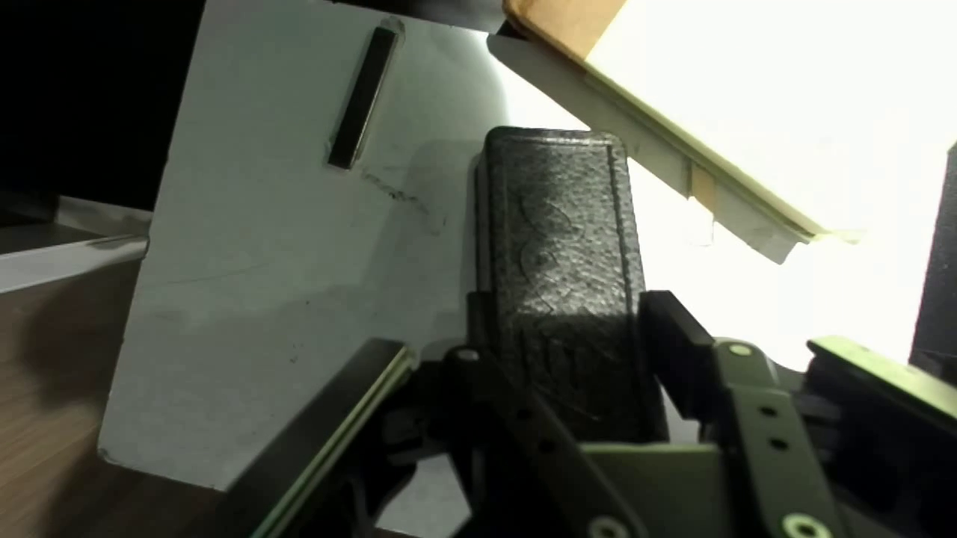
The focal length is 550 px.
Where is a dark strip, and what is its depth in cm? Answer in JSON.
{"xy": [365, 96], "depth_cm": 21.6}
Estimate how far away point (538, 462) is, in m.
0.084
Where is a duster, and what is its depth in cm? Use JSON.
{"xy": [560, 216], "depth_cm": 18.0}
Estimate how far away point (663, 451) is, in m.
0.096
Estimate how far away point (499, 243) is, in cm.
17.2
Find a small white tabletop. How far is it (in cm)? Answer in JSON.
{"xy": [247, 300], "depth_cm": 22.3}
